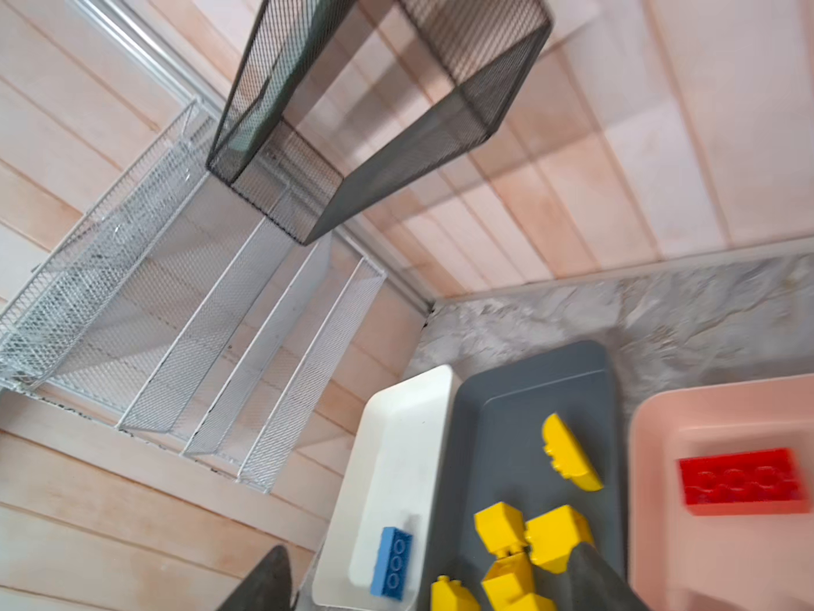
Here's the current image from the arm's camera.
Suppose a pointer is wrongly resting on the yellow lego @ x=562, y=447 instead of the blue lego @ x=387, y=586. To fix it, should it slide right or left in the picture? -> left
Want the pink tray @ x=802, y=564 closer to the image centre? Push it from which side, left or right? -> right
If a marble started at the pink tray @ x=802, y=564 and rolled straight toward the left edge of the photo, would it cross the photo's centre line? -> yes
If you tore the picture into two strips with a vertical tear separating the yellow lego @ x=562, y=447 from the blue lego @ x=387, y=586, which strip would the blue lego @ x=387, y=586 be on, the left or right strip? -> left
